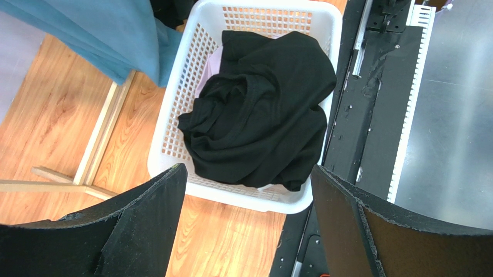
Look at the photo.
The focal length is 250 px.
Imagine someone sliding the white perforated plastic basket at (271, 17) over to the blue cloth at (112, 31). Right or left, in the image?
left
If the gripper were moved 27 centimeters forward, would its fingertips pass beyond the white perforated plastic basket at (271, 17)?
nope
